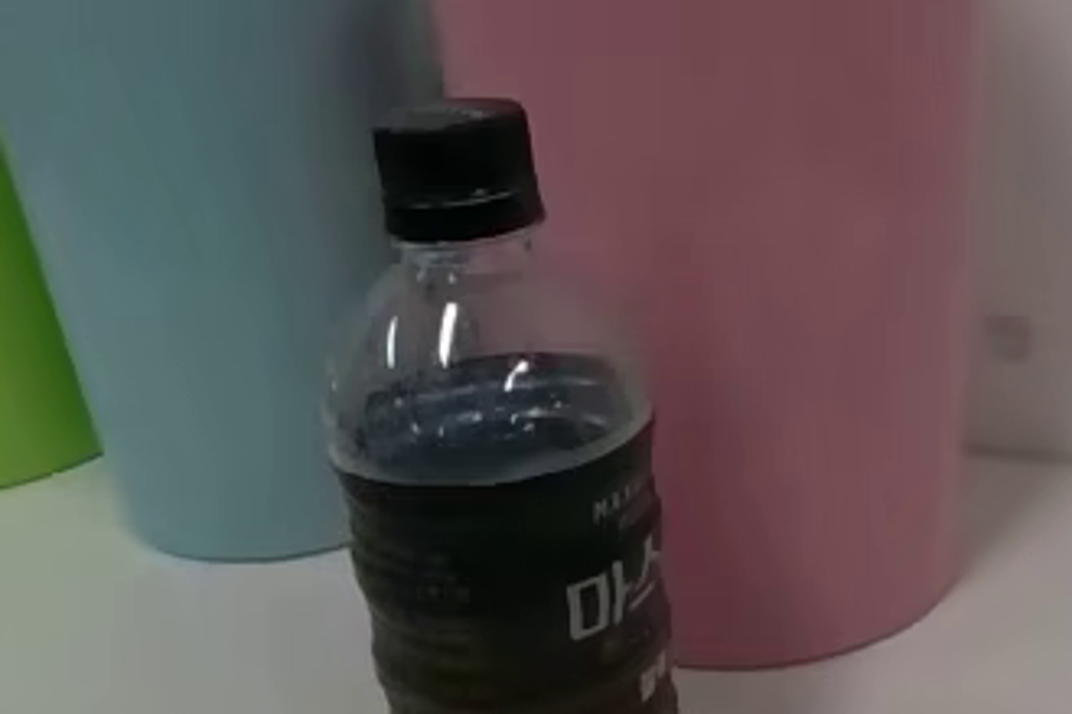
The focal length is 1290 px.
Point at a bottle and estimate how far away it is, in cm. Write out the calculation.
Location: (509, 520)
Opposite edges: (349, 549), (656, 488)
Size in the image = sqrt((656 - 349)**2 + (549 - 488)**2) = 313 px
Real size ~ 6.6 cm
Depth = focal length * real size / size in the image = 1290 * 6.6 / 313 = 27.2 cm
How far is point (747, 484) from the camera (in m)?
0.359
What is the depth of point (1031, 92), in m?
0.435
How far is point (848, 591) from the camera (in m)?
0.379
